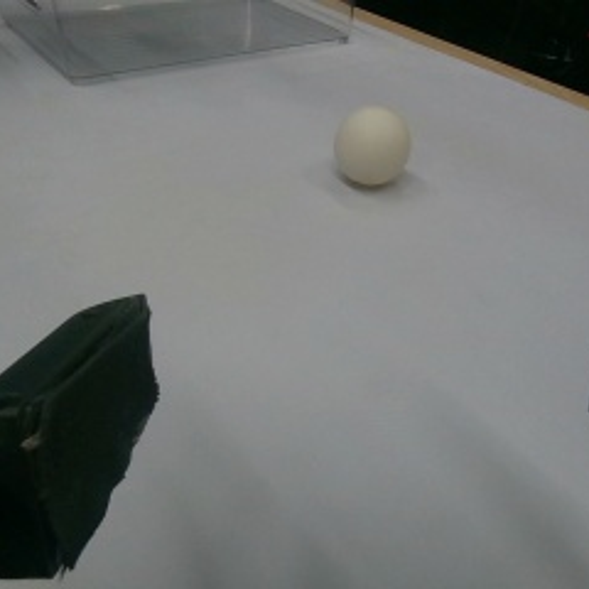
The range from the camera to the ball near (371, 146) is 260 mm.
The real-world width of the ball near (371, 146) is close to 38 mm.
